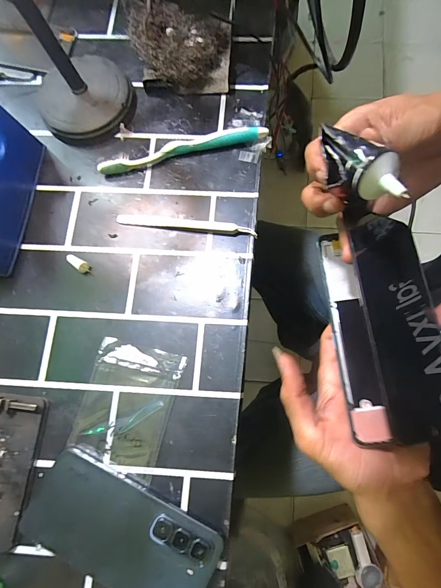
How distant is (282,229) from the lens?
25.48 inches

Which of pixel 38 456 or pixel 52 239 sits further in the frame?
pixel 52 239

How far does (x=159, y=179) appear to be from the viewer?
0.367 meters

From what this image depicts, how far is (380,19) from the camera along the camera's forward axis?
61.69 inches

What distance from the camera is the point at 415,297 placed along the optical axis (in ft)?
0.945

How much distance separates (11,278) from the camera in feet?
1.181

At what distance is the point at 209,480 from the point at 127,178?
326 millimetres

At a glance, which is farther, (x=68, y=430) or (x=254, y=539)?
(x=254, y=539)

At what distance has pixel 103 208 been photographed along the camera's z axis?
366mm

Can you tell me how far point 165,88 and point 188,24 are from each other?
0.235ft

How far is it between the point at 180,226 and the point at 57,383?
0.196 m

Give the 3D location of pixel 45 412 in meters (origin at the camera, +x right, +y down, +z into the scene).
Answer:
(-0.160, 0.116, 0.306)

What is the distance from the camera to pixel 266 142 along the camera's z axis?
35.9cm

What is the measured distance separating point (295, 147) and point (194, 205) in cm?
102.0

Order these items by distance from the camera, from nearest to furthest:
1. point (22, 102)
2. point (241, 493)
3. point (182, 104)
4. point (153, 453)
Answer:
point (153, 453)
point (182, 104)
point (22, 102)
point (241, 493)

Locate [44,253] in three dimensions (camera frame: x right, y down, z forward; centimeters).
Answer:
(-18.0, -3.7, 36.3)

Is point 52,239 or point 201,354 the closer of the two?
point 201,354

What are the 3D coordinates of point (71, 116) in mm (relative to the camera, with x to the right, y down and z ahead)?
(-155, -187, 386)

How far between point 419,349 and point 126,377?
276 millimetres

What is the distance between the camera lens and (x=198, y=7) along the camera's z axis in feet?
1.463

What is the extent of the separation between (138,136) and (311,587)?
1060mm

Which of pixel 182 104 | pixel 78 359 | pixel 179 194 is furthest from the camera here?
pixel 182 104

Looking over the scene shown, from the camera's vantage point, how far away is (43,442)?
0.979ft
